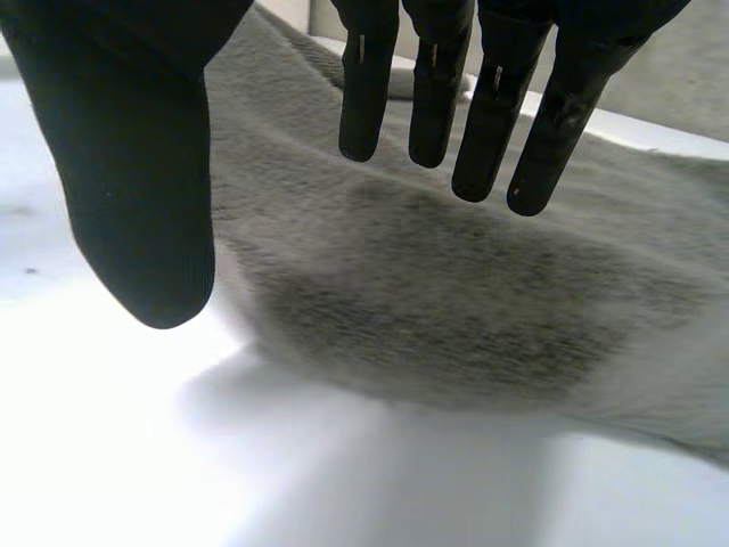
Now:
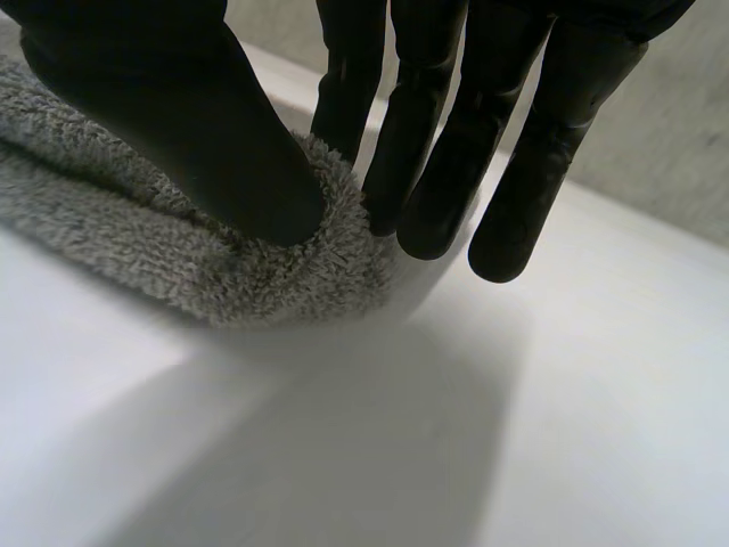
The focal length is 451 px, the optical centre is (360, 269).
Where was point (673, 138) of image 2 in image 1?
out of view
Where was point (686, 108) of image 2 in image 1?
out of view
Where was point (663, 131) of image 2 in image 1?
out of view
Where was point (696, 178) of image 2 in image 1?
out of view
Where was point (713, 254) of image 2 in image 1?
out of view
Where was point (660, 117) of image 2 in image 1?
out of view
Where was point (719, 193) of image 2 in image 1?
out of view
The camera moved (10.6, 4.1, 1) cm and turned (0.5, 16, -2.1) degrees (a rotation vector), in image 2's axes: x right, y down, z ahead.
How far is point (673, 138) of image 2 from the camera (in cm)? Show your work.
Match in image 1: out of view, so can't triangulate
Estimated depth: about 53.3 cm
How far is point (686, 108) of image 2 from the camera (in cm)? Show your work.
Match in image 1: out of view, so can't triangulate
Estimated depth: about 51.9 cm
